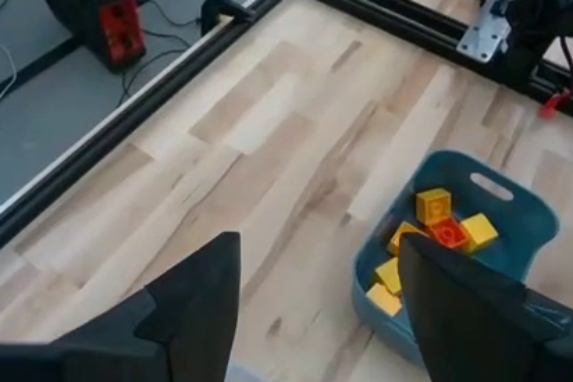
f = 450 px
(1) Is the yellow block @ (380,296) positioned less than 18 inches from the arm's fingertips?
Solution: Yes.
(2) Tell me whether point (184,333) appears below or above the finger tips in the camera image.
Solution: Below.
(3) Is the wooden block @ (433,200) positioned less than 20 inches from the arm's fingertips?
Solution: Yes.
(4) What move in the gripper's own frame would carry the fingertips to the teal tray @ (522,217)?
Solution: Right: 9.4 inches / down: 5.8 inches / forward: 12.7 inches.
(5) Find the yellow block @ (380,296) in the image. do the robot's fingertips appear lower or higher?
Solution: Higher.
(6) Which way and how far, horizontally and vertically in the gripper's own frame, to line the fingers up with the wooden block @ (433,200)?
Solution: Right: 6.2 inches / down: 5.7 inches.
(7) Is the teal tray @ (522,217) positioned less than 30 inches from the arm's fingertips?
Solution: Yes.
